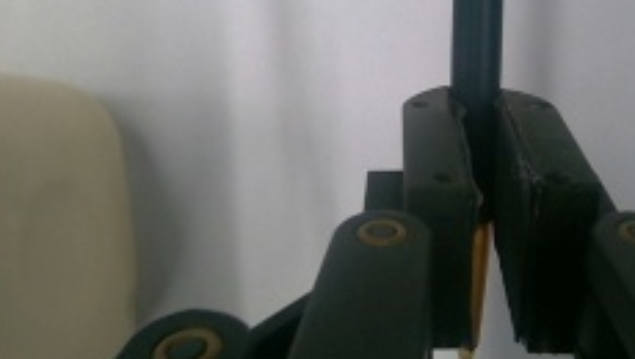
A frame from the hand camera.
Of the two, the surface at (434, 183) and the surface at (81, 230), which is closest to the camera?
The surface at (434, 183).
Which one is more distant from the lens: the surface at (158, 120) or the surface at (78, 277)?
The surface at (158, 120).
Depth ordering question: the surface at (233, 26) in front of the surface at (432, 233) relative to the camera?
No.
